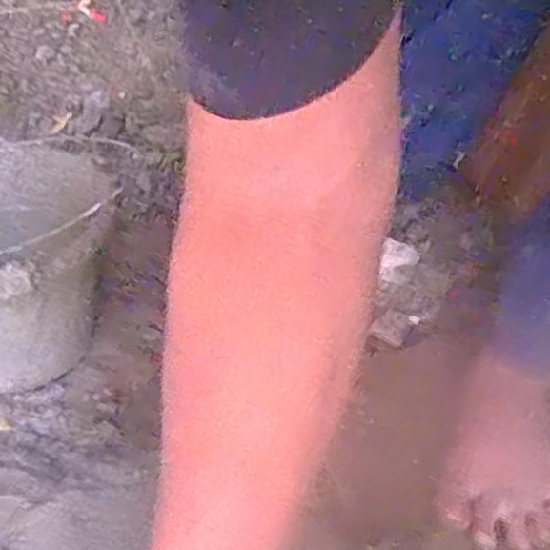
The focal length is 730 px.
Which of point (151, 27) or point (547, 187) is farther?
point (151, 27)

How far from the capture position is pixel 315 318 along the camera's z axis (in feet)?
0.95

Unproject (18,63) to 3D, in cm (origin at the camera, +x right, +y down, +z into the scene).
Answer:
(-44.1, -36.3, 122.9)

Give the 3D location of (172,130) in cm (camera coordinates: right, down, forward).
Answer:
(-15.0, -20.6, 105.0)

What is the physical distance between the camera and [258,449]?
0.29 m

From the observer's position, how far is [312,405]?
0.966 ft

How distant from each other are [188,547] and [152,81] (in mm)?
979

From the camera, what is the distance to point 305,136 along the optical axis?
0.27 metres

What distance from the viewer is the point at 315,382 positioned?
11.59 inches

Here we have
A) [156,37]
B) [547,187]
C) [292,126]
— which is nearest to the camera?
[292,126]

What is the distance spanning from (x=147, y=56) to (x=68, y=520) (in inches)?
34.23

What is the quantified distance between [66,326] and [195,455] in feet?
1.17

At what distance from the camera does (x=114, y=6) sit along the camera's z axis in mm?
1391

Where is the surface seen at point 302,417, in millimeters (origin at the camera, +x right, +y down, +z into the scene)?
(10, 57, 293)

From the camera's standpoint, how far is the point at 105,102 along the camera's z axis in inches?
43.78

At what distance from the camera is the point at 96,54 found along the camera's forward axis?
1.25 metres

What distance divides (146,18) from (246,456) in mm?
1195

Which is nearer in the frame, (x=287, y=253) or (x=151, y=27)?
(x=287, y=253)

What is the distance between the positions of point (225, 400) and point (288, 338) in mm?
35

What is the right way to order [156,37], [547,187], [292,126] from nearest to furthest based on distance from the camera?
1. [292,126]
2. [547,187]
3. [156,37]

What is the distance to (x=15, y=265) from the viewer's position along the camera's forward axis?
522 mm

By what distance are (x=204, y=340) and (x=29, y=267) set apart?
0.914ft
